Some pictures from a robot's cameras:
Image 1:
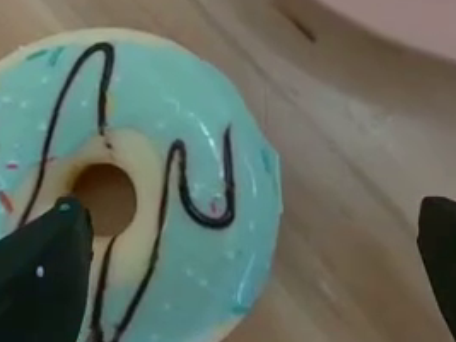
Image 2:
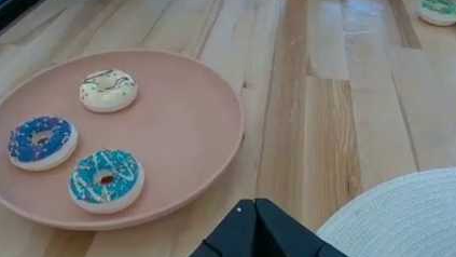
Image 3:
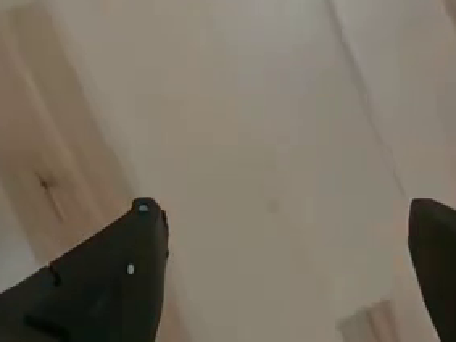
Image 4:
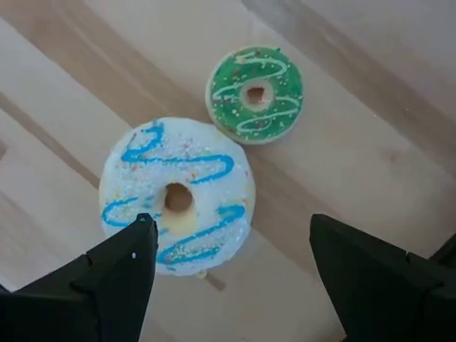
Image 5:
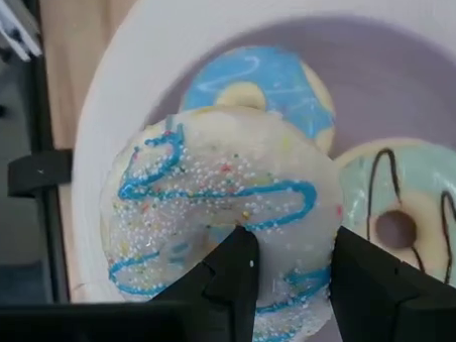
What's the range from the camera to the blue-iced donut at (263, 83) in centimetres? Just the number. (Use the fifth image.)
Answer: 14.5
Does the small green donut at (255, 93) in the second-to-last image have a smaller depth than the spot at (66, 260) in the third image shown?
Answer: No
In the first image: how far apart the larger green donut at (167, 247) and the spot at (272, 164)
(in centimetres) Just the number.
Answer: 2.8
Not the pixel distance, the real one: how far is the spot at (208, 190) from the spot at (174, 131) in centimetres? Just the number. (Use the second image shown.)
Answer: 6.4
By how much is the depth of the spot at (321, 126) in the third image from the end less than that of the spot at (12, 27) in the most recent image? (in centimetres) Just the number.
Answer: 6.7
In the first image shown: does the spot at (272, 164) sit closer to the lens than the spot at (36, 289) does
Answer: No
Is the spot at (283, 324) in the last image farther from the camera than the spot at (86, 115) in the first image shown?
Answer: No
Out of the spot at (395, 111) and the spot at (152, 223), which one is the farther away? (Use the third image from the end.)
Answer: spot at (395, 111)
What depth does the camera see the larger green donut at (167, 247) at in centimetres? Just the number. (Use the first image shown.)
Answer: 11.5
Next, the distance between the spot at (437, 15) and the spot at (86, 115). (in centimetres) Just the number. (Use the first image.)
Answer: 8.5
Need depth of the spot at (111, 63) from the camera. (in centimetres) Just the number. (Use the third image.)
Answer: 17.6
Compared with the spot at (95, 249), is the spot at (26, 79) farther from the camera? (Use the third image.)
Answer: Yes
